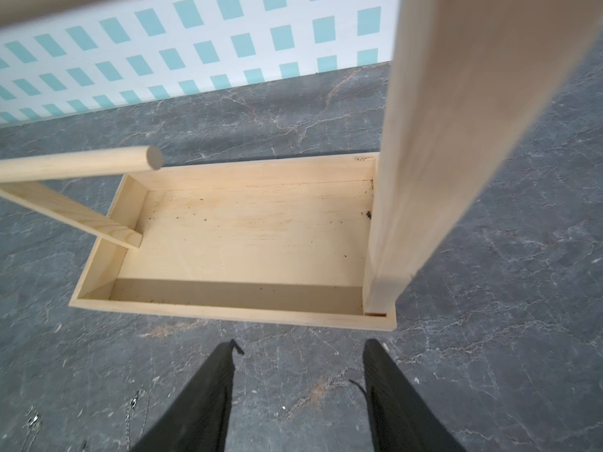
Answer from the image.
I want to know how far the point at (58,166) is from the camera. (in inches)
6.3 inches
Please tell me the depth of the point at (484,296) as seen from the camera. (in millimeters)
219 millimeters
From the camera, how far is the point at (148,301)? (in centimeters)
27.3 centimeters
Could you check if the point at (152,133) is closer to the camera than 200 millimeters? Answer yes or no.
no
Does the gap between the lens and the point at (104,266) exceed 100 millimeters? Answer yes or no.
yes
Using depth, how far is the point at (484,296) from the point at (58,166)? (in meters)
0.332 meters
